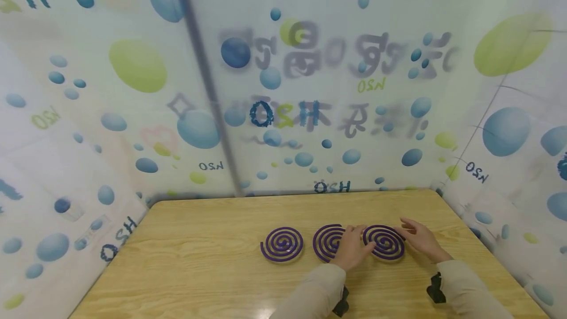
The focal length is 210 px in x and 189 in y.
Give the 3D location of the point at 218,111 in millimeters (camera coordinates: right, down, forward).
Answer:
(-188, -143, 569)

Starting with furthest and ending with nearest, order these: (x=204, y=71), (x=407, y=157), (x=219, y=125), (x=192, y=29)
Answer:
(x=407, y=157) > (x=219, y=125) > (x=204, y=71) > (x=192, y=29)

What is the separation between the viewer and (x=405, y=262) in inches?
20.43

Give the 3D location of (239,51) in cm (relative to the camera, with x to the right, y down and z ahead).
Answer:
(-11.4, -28.3, 49.9)

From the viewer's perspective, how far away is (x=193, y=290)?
19.50 inches

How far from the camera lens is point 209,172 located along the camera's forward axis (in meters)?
0.695

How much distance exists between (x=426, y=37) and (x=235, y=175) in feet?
2.160

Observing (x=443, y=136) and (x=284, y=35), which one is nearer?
(x=284, y=35)

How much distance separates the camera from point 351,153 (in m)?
0.664

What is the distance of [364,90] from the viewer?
55.3cm

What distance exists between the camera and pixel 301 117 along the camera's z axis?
1.972ft

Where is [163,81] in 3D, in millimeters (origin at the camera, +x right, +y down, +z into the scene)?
(-306, -212, 517)

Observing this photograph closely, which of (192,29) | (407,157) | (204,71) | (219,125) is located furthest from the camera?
(407,157)

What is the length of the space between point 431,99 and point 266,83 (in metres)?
0.447

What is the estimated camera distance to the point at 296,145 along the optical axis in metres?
0.658

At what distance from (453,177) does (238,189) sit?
701 mm

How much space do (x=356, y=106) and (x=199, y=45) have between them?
41.9cm

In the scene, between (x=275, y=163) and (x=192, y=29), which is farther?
(x=275, y=163)

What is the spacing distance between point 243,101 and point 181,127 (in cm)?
19.6

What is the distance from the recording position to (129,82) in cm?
51.8

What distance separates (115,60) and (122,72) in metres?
0.029

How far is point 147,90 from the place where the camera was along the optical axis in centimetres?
53.4

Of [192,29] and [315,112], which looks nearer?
[192,29]
